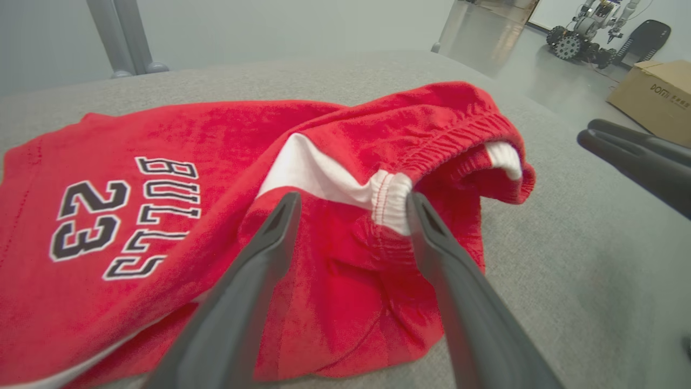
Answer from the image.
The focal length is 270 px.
distance camera point [462, 111]
a) 11.7 inches b) 2.5 inches c) 5.4 inches
c)
distance camera the garment near [162, 215]
a) 0.7 inches b) 2.5 inches c) 4.6 inches d) 1.3 inches
c)
distance camera point [130, 46]
a) 27.2 inches b) 8.8 inches c) 18.6 inches d) 12.8 inches
c)
distance camera point [399, 370]
a) 7.1 inches b) 4.9 inches
b)
